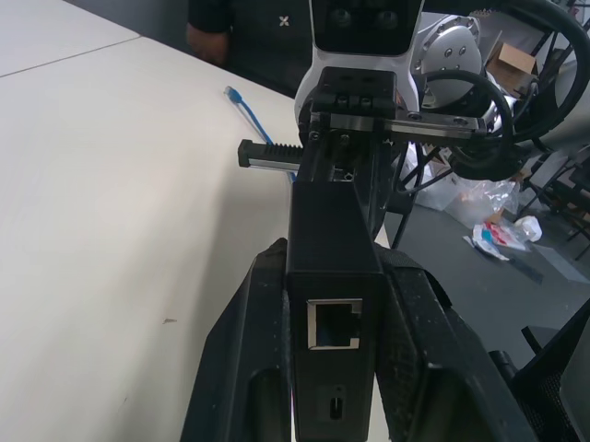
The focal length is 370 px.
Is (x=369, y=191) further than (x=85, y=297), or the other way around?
(x=85, y=297)

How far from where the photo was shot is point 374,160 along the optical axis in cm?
15.1

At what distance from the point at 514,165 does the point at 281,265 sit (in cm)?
23.0

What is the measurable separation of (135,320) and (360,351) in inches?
5.54

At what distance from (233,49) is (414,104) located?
74.5 centimetres

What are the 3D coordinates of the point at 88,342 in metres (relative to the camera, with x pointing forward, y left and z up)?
(0.162, 0.093, -0.054)

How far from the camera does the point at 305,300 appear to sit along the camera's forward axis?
0.07 metres

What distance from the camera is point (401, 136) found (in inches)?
6.51

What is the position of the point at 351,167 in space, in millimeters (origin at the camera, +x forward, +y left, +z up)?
(163, -25, 25)

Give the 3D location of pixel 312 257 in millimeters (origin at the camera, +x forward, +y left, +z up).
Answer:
(75, -4, -7)

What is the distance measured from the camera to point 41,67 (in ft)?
1.13

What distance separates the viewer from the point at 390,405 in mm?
68

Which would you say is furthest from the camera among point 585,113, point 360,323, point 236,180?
point 236,180

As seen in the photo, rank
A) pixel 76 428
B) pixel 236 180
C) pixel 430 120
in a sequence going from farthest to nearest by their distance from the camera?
1. pixel 236 180
2. pixel 430 120
3. pixel 76 428

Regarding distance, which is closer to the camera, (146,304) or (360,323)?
(360,323)

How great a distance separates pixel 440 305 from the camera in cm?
6.4

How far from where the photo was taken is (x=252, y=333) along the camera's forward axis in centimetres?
6.0

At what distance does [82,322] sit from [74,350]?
14mm

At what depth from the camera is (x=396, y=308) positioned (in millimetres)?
65

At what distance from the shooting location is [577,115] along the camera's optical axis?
24.1cm

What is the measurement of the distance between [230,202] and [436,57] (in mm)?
183

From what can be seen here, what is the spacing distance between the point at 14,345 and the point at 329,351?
0.476ft

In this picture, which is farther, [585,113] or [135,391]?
[585,113]
